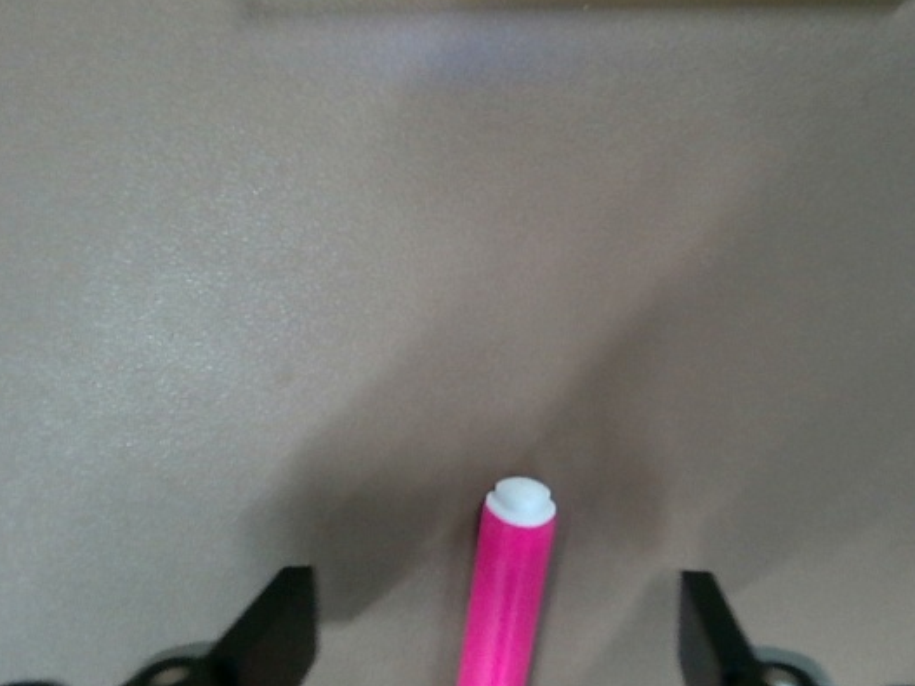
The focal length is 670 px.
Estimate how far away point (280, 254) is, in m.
0.136
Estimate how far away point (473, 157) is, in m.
0.134
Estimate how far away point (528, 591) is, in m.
0.148
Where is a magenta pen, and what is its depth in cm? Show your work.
Position in the image: (507, 641)
Edges: (467, 616), (538, 627)
Apparent span = √((538 − 467)² + (627 − 616)²) = 72 px
Real span ≈ 1.6 cm
Distance = focal length × real span ÷ apparent span = 670 × 1.6 ÷ 72 = 14.9 cm
